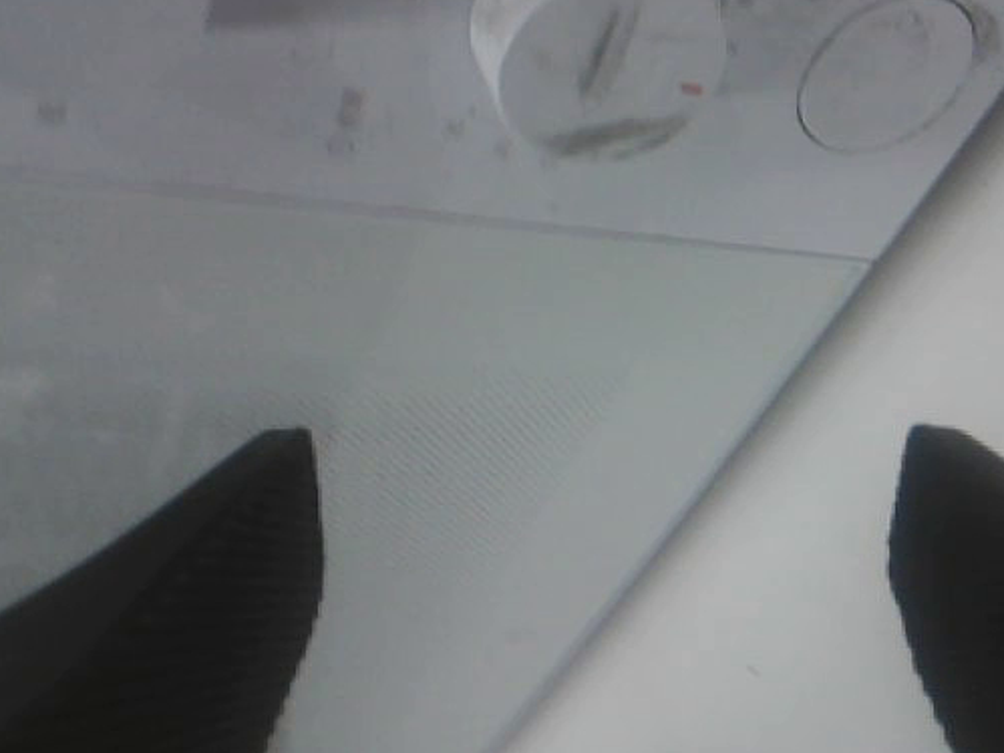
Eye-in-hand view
The z-distance from the camera to the round button seen at (884, 71) is nineteen centimetres.
The estimated width of the round button seen at (884, 71) is three centimetres.
